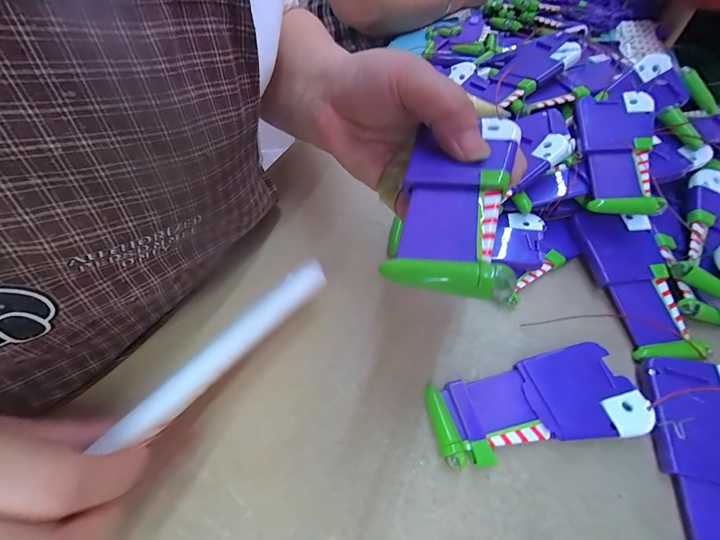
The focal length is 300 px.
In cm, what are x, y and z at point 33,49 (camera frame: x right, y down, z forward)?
(-11.6, -7.8, 10.8)

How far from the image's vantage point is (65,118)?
0.120m

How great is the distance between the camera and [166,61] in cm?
13.5

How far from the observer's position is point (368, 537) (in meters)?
0.154

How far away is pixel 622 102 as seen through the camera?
9.82 inches

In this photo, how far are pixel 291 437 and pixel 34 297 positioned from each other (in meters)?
0.144

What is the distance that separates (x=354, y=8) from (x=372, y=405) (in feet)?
1.890

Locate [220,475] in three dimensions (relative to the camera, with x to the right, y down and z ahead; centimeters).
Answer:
(-7.9, 11.6, 17.2)

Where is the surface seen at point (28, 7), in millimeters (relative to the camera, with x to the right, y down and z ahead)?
(-114, -90, 103)

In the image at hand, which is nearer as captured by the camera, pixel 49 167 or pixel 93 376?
pixel 49 167

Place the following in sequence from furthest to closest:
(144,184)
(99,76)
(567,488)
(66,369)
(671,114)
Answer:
(671,114) → (66,369) → (567,488) → (144,184) → (99,76)

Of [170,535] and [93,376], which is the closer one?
[170,535]

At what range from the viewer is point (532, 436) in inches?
6.70

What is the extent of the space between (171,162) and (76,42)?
5.0 cm

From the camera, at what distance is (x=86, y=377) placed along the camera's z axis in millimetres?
196

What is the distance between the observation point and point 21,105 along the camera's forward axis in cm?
11.2

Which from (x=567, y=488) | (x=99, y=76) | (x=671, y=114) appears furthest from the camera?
(x=671, y=114)

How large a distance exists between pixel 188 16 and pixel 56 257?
123 mm

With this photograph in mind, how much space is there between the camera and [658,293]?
0.215 meters

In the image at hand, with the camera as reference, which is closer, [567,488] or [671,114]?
[567,488]

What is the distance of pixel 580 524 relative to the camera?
15.5 cm

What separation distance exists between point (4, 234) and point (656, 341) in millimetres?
346

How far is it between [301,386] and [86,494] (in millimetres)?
105
